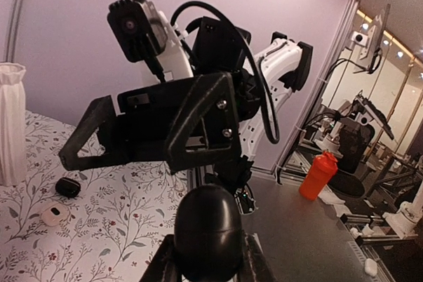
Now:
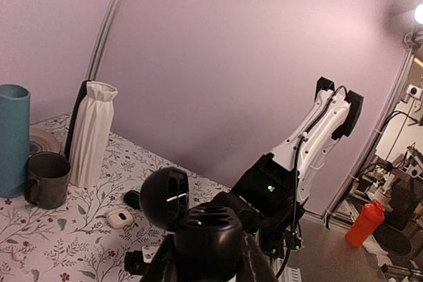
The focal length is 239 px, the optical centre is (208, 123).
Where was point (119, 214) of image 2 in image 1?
[52, 209]
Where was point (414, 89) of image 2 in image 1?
[359, 36]
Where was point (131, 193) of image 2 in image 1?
[62, 181]
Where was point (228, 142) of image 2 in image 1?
hidden
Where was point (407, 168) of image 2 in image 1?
[355, 115]
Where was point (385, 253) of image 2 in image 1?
[342, 202]
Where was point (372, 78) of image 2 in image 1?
[314, 25]
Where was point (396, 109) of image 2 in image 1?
[341, 56]
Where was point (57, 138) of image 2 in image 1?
out of view
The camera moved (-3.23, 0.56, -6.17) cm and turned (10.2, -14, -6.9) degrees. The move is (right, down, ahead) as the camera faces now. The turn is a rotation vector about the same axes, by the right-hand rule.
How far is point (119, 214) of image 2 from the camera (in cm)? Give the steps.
Match in image 1: (52, 209)
Lens distortion: too large to triangulate
Depth ≈ 44.5 cm
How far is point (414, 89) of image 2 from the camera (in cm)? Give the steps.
Match in image 1: (359, 36)
Lens distortion: too large to triangulate
Depth ≈ 59.3 cm
